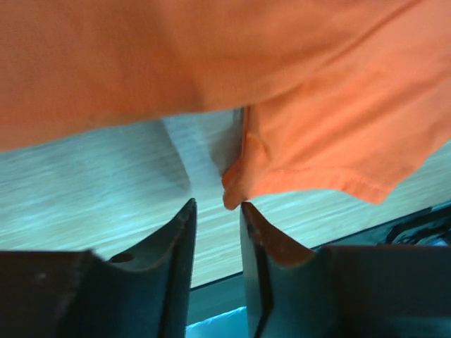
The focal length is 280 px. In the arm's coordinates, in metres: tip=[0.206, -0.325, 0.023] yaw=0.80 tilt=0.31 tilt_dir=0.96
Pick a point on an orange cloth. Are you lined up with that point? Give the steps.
Orange cloth: pixel (340, 81)
Where the gripper would land: (213, 188)
Offset right in the picture ≈ 0.051 m
Offset up in the picture ≈ 0.065 m
Picture right, in the arm's axes = (cos(yaw), sin(yaw)) = (cos(0.80), sin(0.80)) = (0.697, 0.717)
Picture up, in the arm's axes = (-sin(yaw), cos(yaw)) = (-0.717, 0.697)
Move = offset right * picture right + offset up * picture up = 0.051 * (0.697, 0.717) + 0.065 * (-0.717, 0.697) = (-0.011, 0.082) m
Goal = tip + move = (0.206, -0.325) + (-0.011, 0.082) = (0.195, -0.243) m
Length of the move = sqrt((-0.011)^2 + 0.082^2) = 0.083 m
Lined up (within 0.02 m)? 0.083 >= 0.02, so no
